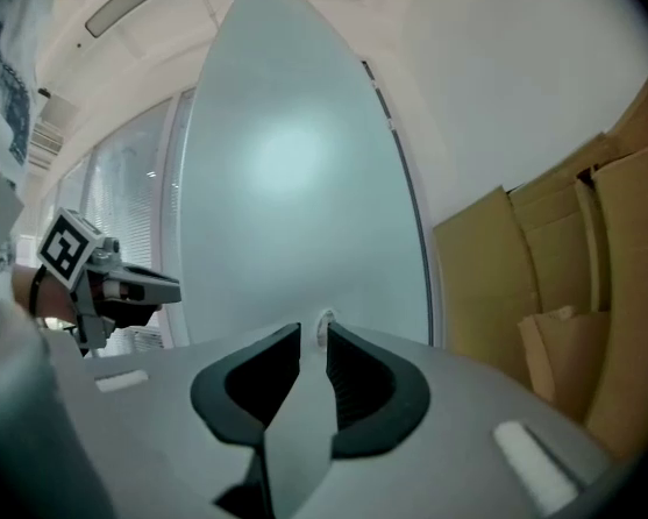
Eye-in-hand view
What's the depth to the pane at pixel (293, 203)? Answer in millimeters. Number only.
729

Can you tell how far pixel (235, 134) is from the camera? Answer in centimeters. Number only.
70.1

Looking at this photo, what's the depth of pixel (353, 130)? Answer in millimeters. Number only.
736

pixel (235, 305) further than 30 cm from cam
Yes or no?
Yes

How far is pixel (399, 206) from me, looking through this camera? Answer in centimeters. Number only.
74.4

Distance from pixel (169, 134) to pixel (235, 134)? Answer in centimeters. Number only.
47.6

